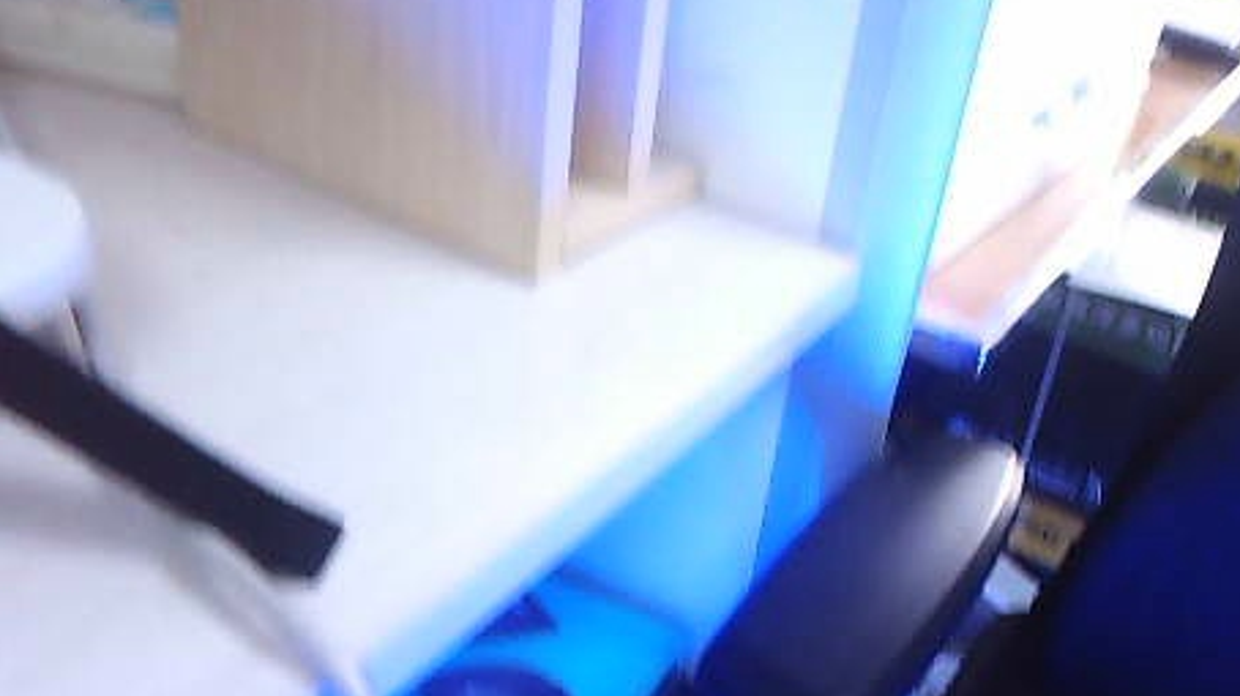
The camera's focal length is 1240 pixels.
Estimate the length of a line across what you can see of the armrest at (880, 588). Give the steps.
Physical size ≈ 7.7 cm
Edges: (803, 532), (944, 635)
Size in the image = √((944 - 803)² + (635 - 532)²) = 175 px
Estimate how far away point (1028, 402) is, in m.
1.26
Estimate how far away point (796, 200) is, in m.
0.58
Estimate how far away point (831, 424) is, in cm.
62.7
